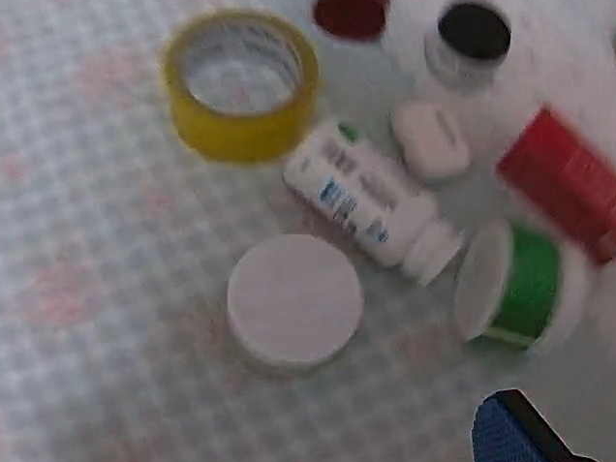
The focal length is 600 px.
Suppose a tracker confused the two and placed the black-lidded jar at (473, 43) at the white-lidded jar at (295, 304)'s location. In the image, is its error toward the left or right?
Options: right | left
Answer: left
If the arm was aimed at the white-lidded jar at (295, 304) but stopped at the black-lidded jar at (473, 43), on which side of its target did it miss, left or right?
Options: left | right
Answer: right
